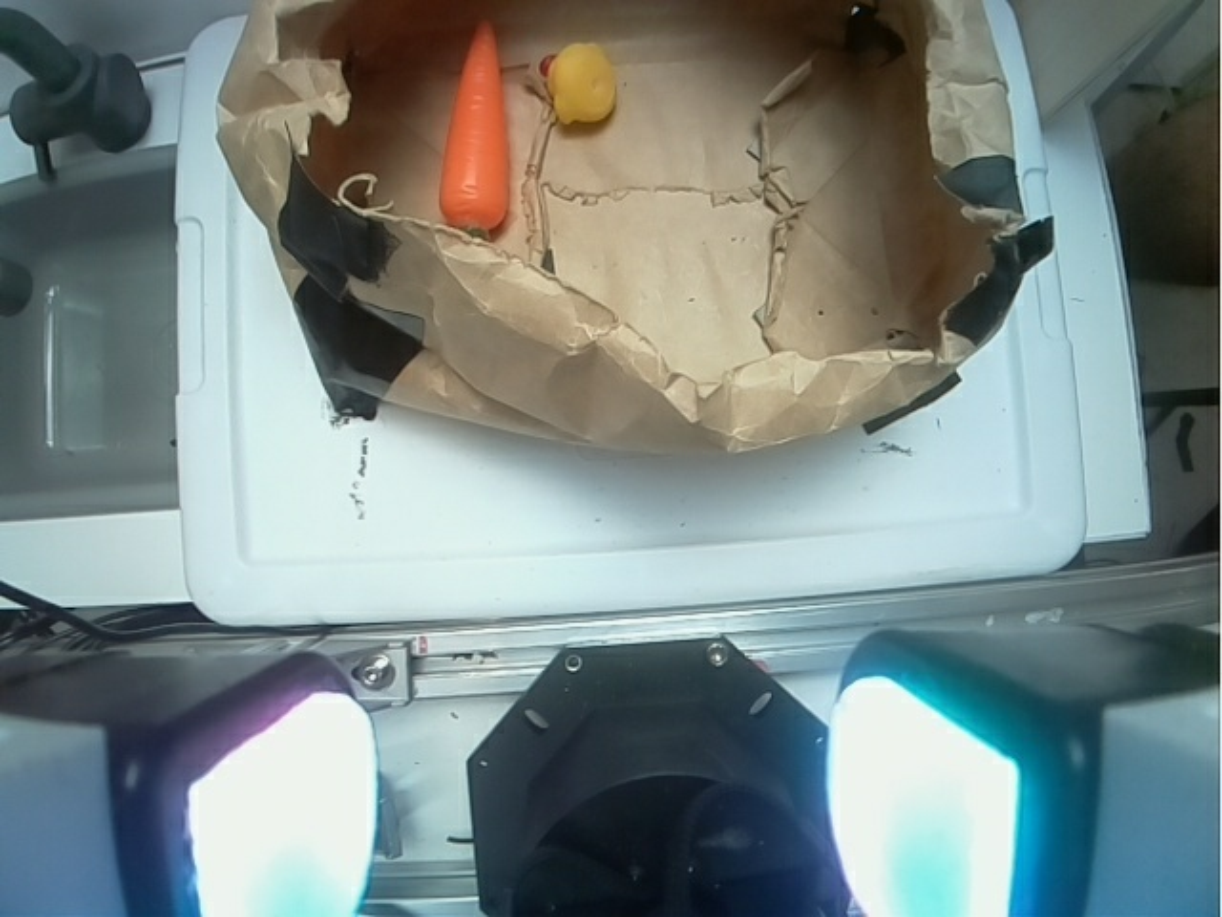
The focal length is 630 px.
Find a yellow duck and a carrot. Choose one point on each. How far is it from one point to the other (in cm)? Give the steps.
Yellow duck: pixel (583, 86), depth ~ 26.8 cm
Carrot: pixel (472, 130), depth ~ 26.2 cm
Difference in the image plane ~ 5.2 cm
Depth difference = 26.8 - 26.2 = 0.6 cm
Total distance = sqrt(difference in the image plane**2 + depth difference**2) = sqrt(5.2**2 + 0.6**2) = 5.2 cm
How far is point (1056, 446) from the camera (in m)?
0.280
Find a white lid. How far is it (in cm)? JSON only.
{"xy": [575, 518], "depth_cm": 28.1}
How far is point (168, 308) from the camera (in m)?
0.292
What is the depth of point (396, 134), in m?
0.285
